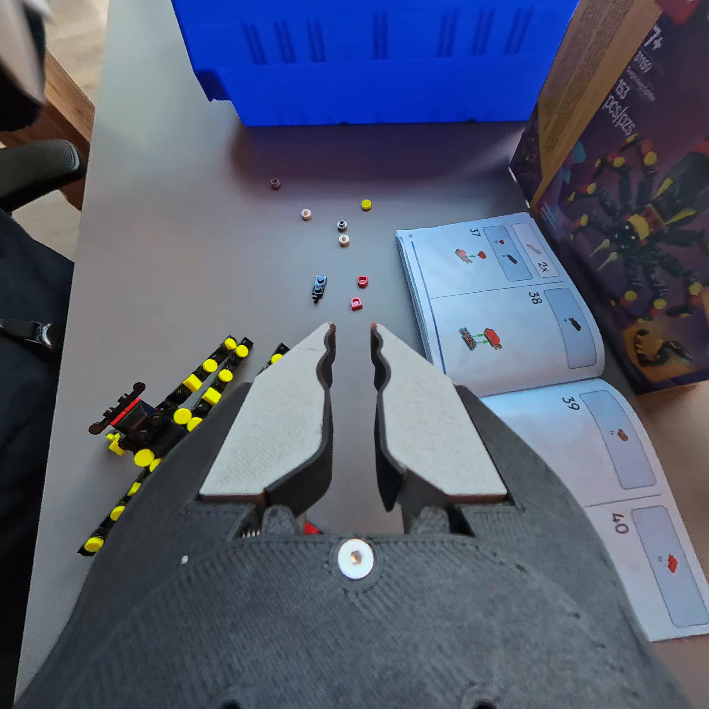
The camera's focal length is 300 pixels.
Q: Which of the two, the spot at pixel column 184, row 434 or the spot at pixel column 680, row 402, is further from the camera?
A: The spot at pixel column 680, row 402.
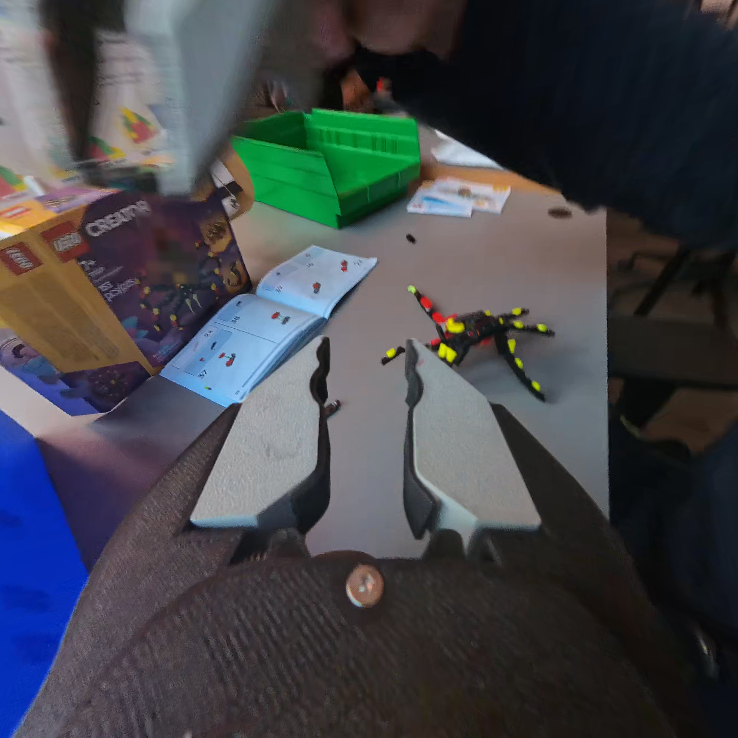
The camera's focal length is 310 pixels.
Q: Which of the two, the spot at pixel column 720, row 290 or the spot at pixel column 452, row 16, is further from the camera?
A: The spot at pixel column 720, row 290.
